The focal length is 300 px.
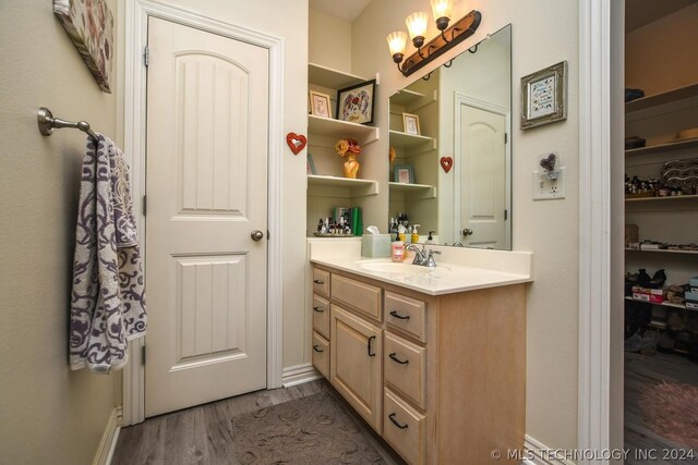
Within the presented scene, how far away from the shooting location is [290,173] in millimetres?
1949

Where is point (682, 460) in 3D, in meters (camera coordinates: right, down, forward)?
(1.46, 1.00, 1.30)

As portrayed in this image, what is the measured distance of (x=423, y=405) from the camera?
42.5 inches

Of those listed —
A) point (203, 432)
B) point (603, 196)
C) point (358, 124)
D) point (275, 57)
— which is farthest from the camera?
point (358, 124)

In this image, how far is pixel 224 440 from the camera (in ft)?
4.75

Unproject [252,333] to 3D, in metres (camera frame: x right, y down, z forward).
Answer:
(-0.60, 0.63, 1.85)

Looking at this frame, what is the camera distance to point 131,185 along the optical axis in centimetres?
156

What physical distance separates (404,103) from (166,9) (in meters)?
1.49

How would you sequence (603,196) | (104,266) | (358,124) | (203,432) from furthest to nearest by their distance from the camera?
(358,124)
(203,432)
(603,196)
(104,266)

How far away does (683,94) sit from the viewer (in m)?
2.40

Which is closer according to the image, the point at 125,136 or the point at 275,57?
the point at 125,136

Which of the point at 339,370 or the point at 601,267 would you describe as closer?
the point at 601,267

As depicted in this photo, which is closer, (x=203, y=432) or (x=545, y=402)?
(x=545, y=402)

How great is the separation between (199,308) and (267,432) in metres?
0.76

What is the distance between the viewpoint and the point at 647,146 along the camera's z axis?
2639 millimetres

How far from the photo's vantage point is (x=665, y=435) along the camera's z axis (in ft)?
4.76

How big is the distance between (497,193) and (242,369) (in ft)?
5.79

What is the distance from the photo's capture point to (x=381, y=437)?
1.38 m

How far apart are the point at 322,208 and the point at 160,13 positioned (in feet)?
4.93

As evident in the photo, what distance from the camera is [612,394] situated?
3.59 feet

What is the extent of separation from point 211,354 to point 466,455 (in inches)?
55.3

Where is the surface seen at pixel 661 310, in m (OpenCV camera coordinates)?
(2.75, 0.69, 2.62)

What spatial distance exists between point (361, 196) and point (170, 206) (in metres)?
1.36
